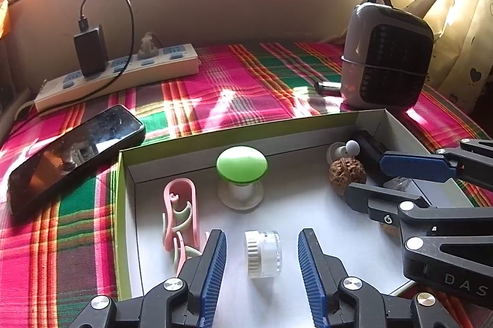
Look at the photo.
Q: Could you estimate how far the ribbed white lid is from the camera? A rough figure will do.
A: 5 in.
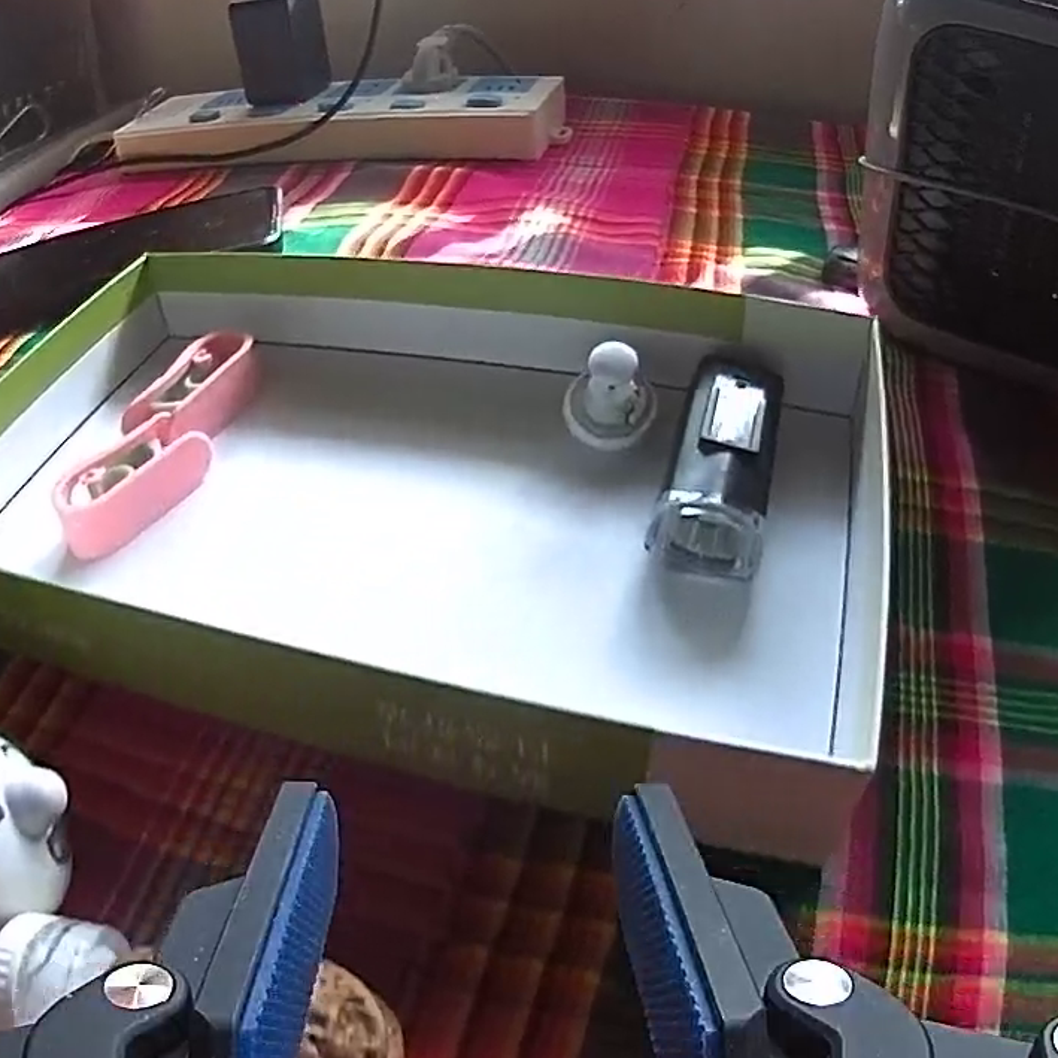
Q: Could you estimate how far the black cylinder is from the camera? A rough figure will do.
A: 8 in.
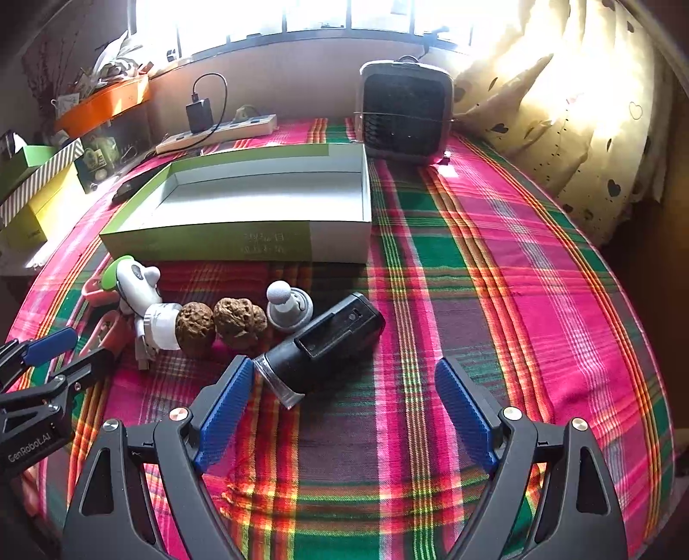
Q: Could you estimate how far the white cap is from the camera? A rough figure will do.
A: 5 in.
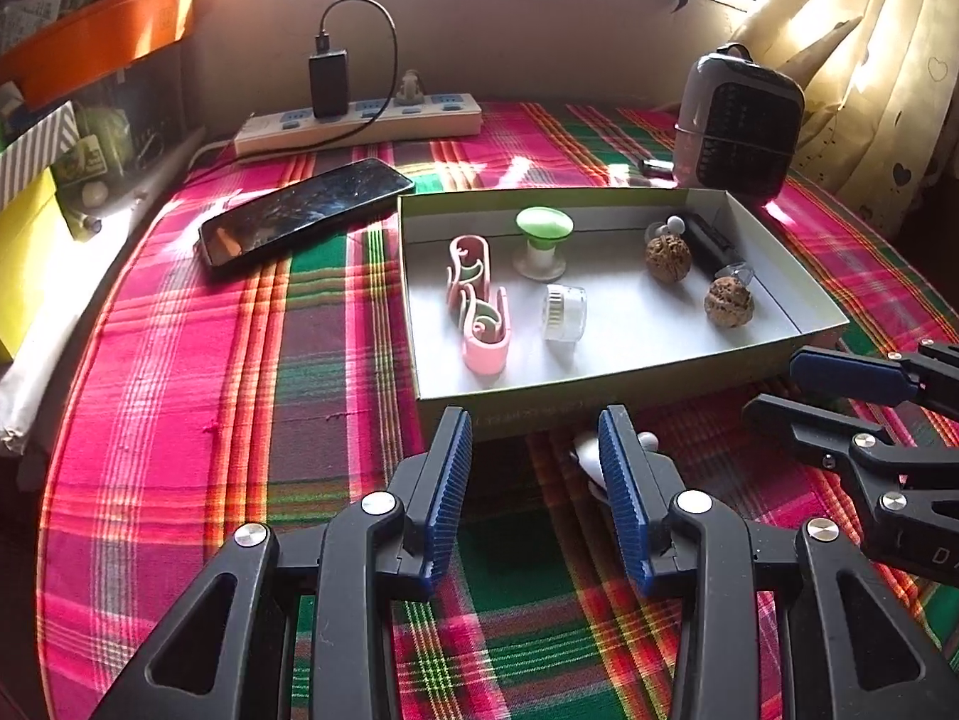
Q: Could you estimate how far the power strip is from the camera? A rough figure will do.
A: 16 in.
